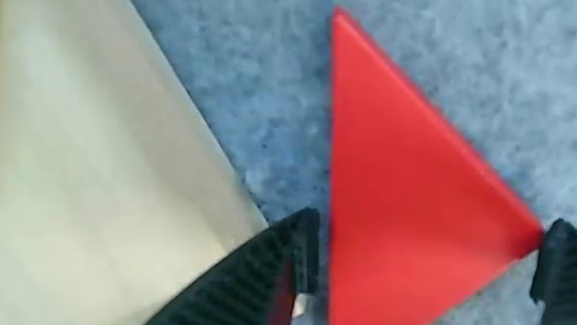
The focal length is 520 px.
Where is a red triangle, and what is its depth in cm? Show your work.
Location: (427, 225)
Edges: (331, 197), (518, 199)
Apparent size = √((518 − 331)² + (199 − 197)²) = 187 px
Physical size ≈ 4.1 cm
Depth = focal length × physical size ÷ apparent size = 520 × 4.1 ÷ 187 = 11.4 cm
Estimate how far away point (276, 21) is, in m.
0.114
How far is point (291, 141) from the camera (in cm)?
12.3
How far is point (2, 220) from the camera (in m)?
0.134
